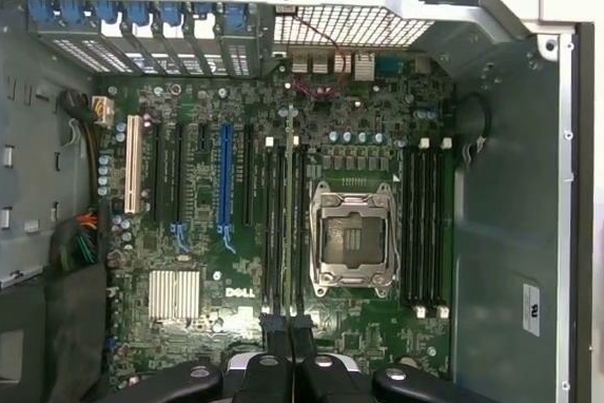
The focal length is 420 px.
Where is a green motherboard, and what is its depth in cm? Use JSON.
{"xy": [237, 153], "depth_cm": 37.7}
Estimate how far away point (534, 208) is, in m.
0.25
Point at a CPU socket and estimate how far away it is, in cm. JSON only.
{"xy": [354, 252], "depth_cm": 37.2}
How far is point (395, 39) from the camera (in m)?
0.32
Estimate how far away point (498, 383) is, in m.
0.30
